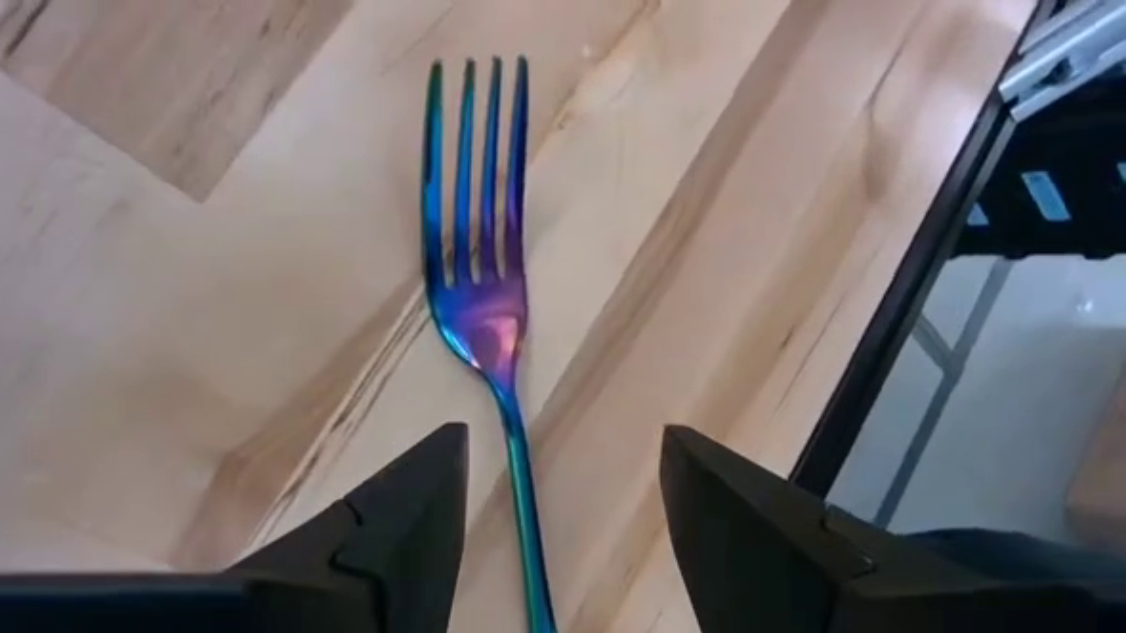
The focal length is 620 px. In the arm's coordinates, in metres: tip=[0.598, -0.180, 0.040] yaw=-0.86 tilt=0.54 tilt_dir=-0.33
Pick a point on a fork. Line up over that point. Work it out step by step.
Fork: pixel (485, 326)
Where the gripper would land: (479, 414)
Error right in the picture ≈ 0.001 m
Error up in the picture ≈ 0.021 m
Picture right, in the arm's axes = (cos(yaw), sin(yaw)) = (cos(-0.86), sin(-0.86)) = (0.652, -0.758)
Picture up, in the arm's axes = (-sin(yaw), cos(yaw)) = (0.758, 0.652)
Move = error right × picture right + error up × picture up = 0.001 × (0.652, -0.758) + 0.021 × (0.758, 0.652) = (0.017, 0.013) m
New position = tip + move = (0.598, -0.180) + (0.017, 0.013) = (0.615, -0.167) m
Length of the move = √(0.017² + 0.013²) = 0.021 m
Lined up before moving (within 0.02 m)? 0.021 ≥ 0.02, so no
